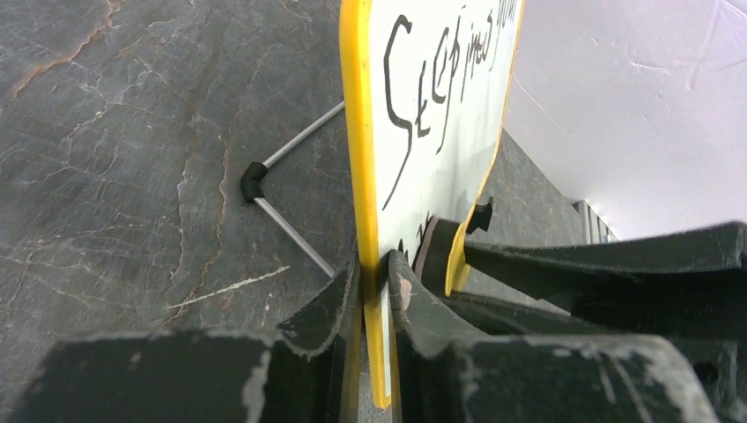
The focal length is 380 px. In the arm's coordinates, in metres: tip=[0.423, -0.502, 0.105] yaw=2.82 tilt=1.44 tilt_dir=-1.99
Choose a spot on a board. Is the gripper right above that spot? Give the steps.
Board: at (426, 50)
Where the gripper would land: (374, 260)
Offset right in the image ≈ -0.017 m (measured parallel to the ground, though from here the point appears right of the landing spot)
Offset up in the image ≈ 0.055 m
Image right, in the arm's axes = (cos(yaw), sin(yaw)) = (cos(2.82), sin(2.82)) = (-0.949, 0.316)
Image up, in the arm's axes = (-sin(yaw), cos(yaw)) = (-0.316, -0.949)
Move = offset right · image right + offset up · image up = -0.017 · (-0.949, 0.316) + 0.055 · (-0.316, -0.949) = (-0.001, -0.058) m
New position = tip + move = (0.423, -0.502) + (-0.001, -0.058) = (0.422, -0.560) m
Length of the move = √((-0.001)² + (-0.058)²) = 0.058 m
Lined up (within 0.02 m)? 0.058 ≥ 0.02, so no
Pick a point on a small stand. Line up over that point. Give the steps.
Small stand: at (255, 174)
Where the gripper would land: (374, 260)
Offset right in the image ≈ -0.028 m
Offset up in the image ≈ 0.078 m
Image right, in the arm's axes = (cos(yaw), sin(yaw)) = (cos(2.82), sin(2.82)) = (-0.949, 0.316)
Image up, in the arm's axes = (-sin(yaw), cos(yaw)) = (-0.316, -0.949)
Move = offset right · image right + offset up · image up = -0.028 · (-0.949, 0.316) + 0.078 · (-0.316, -0.949) = (0.002, -0.083) m
New position = tip + move = (0.423, -0.502) + (0.002, -0.083) = (0.425, -0.585) m
Length of the move = √(0.002² + (-0.083)²) = 0.083 m
Lined up to begin with (within 0.02 m)? 0.083 ≥ 0.02, so no
